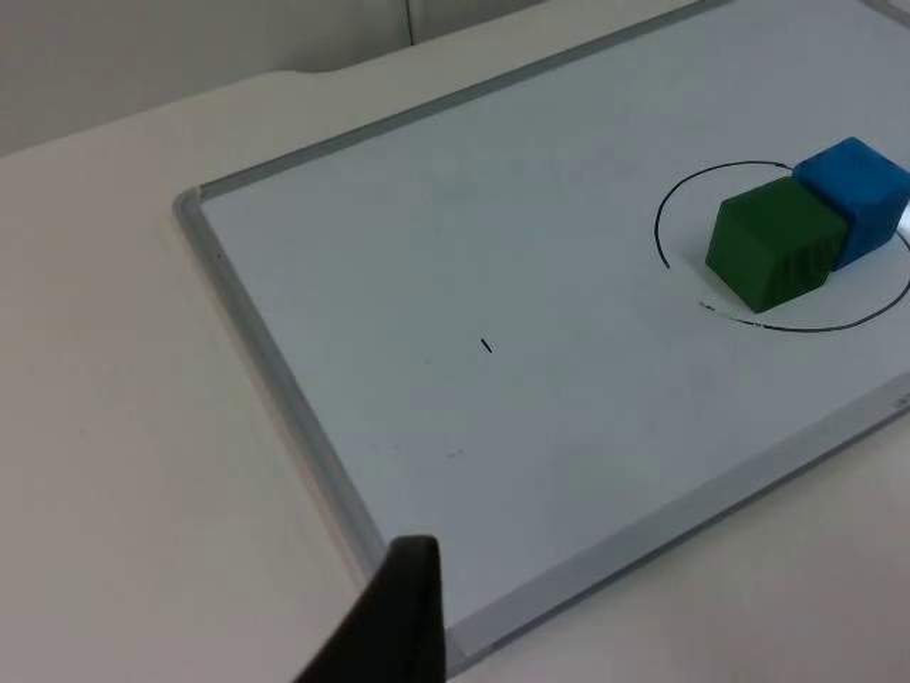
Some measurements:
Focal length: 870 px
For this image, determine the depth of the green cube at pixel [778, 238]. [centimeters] Maybe 47.8 centimeters.
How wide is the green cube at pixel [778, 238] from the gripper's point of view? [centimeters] Just about 7.4 centimeters.
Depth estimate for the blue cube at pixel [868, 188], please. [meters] Close to 0.497 meters.
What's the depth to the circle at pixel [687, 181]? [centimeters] Close to 59.2 centimeters.
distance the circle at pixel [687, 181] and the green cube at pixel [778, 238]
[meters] Somewhere around 0.128 meters.
